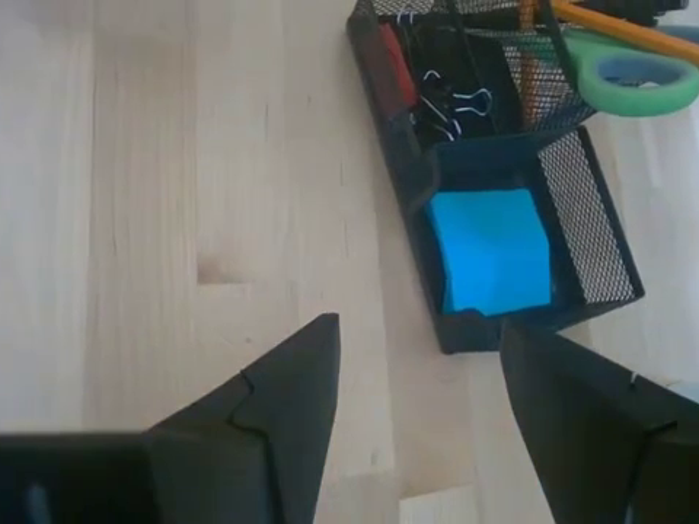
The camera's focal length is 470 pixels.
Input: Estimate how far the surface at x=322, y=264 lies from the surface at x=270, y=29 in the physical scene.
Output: 13.8 cm
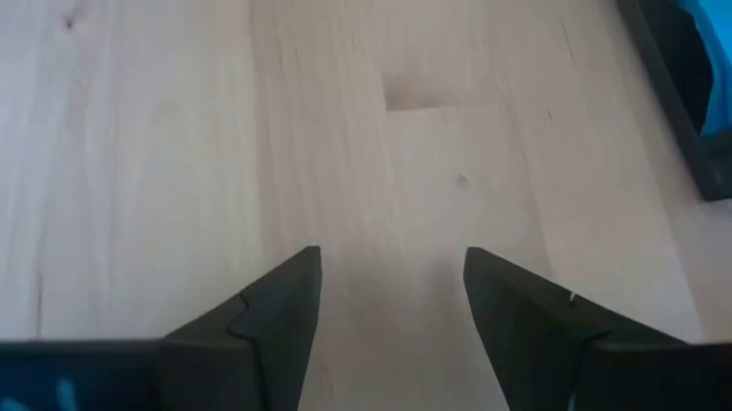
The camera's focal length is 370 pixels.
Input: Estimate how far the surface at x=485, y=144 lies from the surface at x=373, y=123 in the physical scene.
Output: 4.1 cm
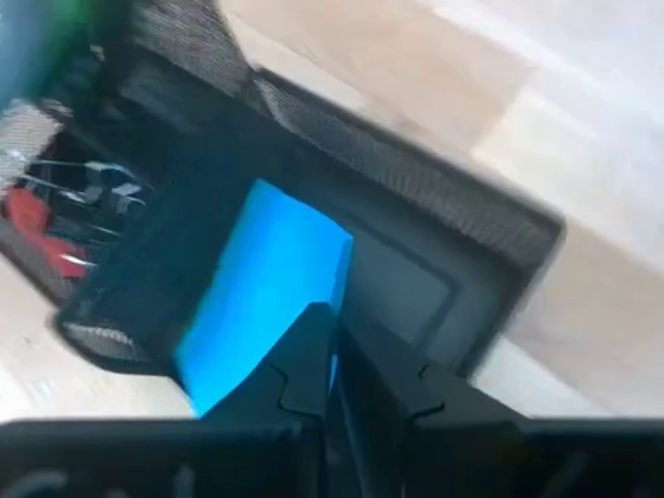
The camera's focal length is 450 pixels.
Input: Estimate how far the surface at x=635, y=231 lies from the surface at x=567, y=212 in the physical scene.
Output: 2.1 cm
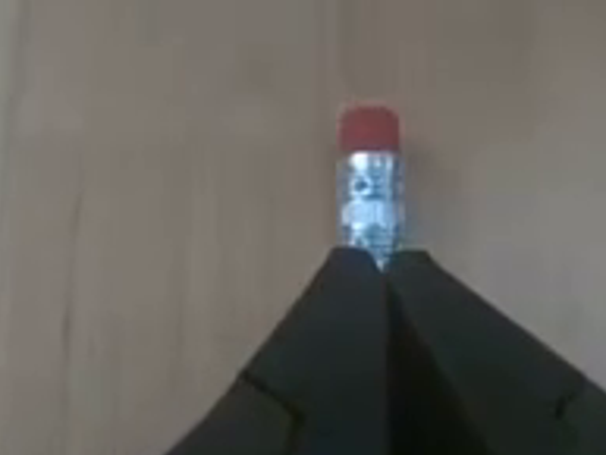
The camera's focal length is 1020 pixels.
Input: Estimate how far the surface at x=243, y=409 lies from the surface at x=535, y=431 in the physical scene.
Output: 2.0 cm
